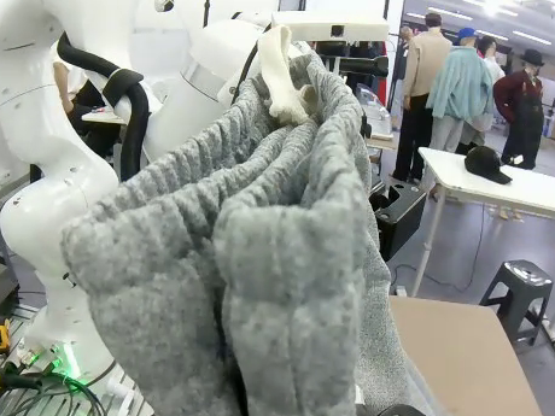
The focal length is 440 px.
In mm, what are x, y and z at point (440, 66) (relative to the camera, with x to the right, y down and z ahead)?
(1493, -1320, 3706)

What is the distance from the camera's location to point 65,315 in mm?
702

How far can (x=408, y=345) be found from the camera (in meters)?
0.736

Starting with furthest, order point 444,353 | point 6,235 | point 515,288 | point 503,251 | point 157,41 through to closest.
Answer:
point 503,251, point 157,41, point 515,288, point 444,353, point 6,235

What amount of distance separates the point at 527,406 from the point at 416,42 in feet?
12.735

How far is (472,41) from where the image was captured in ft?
11.428

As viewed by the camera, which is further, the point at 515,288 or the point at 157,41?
the point at 157,41

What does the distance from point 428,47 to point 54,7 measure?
12.616ft

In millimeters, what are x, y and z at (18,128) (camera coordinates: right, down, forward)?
(-415, -133, 611)

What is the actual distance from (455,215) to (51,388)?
378.0 centimetres

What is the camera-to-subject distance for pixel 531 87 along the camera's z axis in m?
3.328

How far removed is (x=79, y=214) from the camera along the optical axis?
659mm

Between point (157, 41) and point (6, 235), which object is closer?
point (6, 235)

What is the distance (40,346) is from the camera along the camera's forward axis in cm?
70.7

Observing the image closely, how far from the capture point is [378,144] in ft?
7.233

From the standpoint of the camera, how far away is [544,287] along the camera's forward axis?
1.939 meters

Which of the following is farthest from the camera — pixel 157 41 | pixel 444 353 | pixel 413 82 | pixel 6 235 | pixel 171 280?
pixel 413 82

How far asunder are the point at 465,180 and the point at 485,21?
5.260m

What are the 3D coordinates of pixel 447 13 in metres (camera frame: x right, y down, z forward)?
(2.500, -2.943, 5.774)

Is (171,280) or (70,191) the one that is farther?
(70,191)

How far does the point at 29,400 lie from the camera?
651 mm

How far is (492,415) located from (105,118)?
2282mm

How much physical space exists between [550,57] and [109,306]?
6.894 meters
